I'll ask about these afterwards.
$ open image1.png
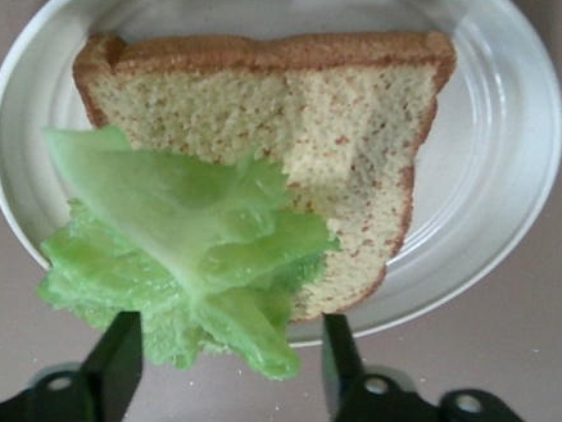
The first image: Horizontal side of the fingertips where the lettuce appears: left
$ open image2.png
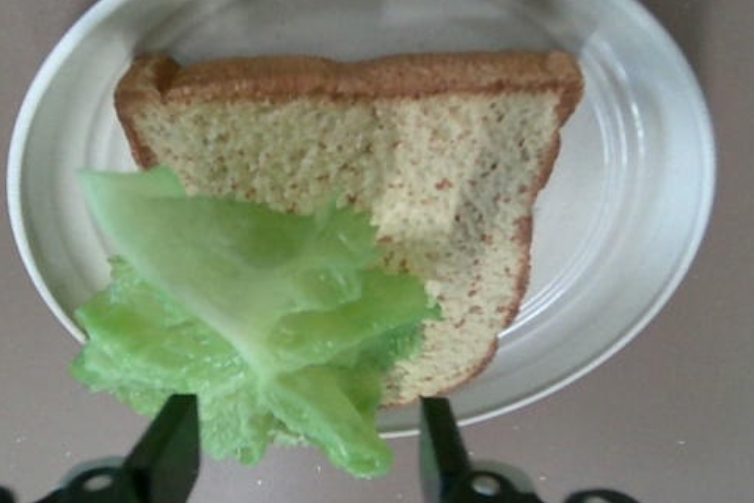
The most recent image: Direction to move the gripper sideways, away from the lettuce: right.
